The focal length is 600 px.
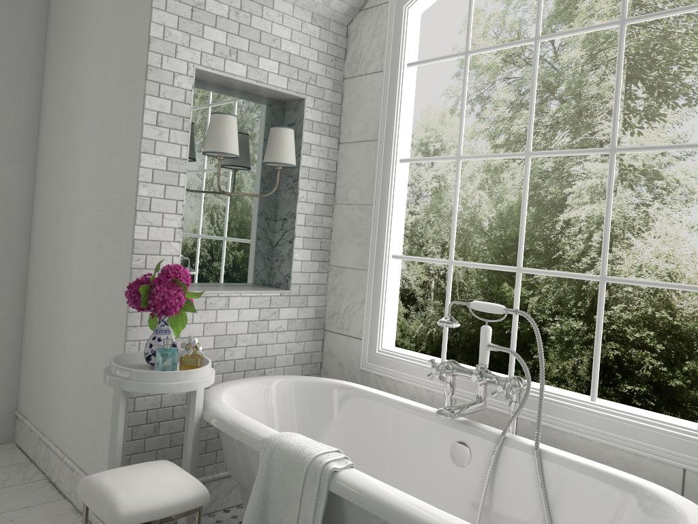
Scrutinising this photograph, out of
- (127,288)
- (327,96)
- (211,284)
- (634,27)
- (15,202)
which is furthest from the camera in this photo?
(634,27)

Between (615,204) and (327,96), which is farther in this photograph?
(615,204)

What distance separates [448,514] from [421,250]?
808cm

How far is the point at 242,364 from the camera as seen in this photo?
10.6ft

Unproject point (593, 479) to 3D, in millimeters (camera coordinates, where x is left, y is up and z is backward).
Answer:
(-849, -845, -2098)

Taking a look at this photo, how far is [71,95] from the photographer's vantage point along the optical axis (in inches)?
138

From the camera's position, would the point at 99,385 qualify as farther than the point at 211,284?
No

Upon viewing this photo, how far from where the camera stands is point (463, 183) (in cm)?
915

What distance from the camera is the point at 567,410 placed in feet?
8.14

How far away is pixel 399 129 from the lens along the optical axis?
3.27 metres

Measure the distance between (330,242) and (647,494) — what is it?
212cm

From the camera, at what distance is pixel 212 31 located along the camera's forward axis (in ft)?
9.81

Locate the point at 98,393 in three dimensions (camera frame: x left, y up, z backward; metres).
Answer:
(1.23, -0.77, -2.97)

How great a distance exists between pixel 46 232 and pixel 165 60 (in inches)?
59.8

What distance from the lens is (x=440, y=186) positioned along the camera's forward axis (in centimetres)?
947

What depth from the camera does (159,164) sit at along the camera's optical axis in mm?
2836

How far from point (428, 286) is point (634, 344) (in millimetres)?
3211

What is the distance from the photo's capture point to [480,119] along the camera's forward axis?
9000mm

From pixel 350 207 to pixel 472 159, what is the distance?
842mm

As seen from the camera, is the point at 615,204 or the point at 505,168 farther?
the point at 505,168

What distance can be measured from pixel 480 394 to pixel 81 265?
2.16 m

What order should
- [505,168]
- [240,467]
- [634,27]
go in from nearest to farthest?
[240,467] < [634,27] < [505,168]

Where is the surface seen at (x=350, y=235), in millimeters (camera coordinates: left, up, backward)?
(-6, 9, -3486)
